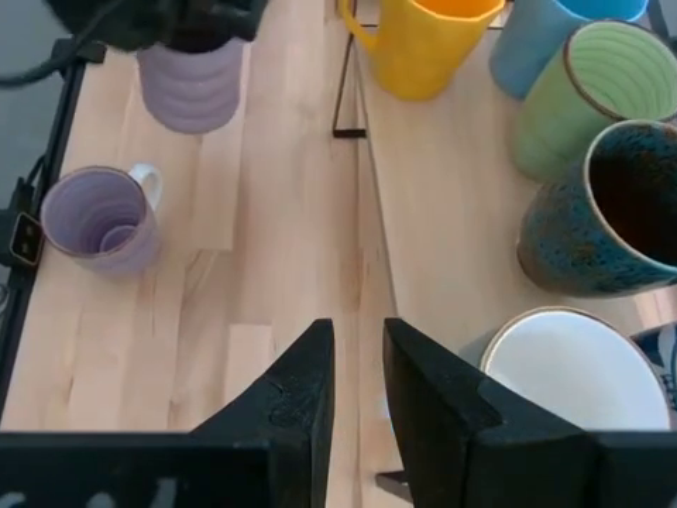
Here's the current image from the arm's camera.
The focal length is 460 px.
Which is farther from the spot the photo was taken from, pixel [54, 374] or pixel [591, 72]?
pixel [54, 374]
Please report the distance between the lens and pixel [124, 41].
27 centimetres
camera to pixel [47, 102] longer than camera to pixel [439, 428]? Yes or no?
yes
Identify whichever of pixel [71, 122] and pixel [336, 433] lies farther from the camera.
pixel [71, 122]
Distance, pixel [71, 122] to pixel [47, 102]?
115 centimetres
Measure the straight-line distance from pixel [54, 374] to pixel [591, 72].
53 centimetres
